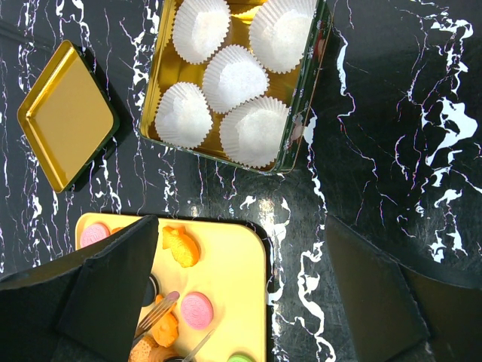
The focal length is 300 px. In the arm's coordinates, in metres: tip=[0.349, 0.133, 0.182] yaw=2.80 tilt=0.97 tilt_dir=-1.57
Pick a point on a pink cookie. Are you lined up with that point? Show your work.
Pink cookie: pixel (196, 309)
Spot straight below the gripper: (316, 204)
Error right in the image ~ -0.145 m
Error up in the image ~ -0.131 m
Image right, in the arm's axes = (cos(yaw), sin(yaw)) = (cos(2.80), sin(2.80)) = (-0.942, 0.335)
Image up, in the arm's axes = (-sin(yaw), cos(yaw)) = (-0.335, -0.942)
Move = error right * image right + error up * image up = -0.145 * (-0.942, 0.335) + (-0.131) * (-0.335, -0.942) = (0.180, 0.075) m
New position = tip + move = (0.349, 0.133) + (0.180, 0.075) = (0.529, 0.208) m
Length of the move = sqrt(0.180**2 + 0.075**2) = 0.195 m
Lined up (within 0.02 m)? 0.195 >= 0.02, so no
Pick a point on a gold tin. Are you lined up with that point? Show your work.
Gold tin: pixel (297, 147)
Spot straight below the gripper: (316, 204)
Error right in the image ~ -0.015 m
Error up in the image ~ 0.058 m
Image right, in the arm's axes = (cos(yaw), sin(yaw)) = (cos(2.80), sin(2.80)) = (-0.942, 0.335)
Image up, in the arm's axes = (-sin(yaw), cos(yaw)) = (-0.335, -0.942)
Move = error right * image right + error up * image up = -0.015 * (-0.942, 0.335) + 0.058 * (-0.335, -0.942) = (-0.005, -0.060) m
New position = tip + move = (0.349, 0.133) + (-0.005, -0.060) = (0.344, 0.073) m
Length of the move = sqrt((-0.005)**2 + (-0.060)**2) = 0.060 m
Lined up (within 0.02 m)? 0.060 >= 0.02, so no
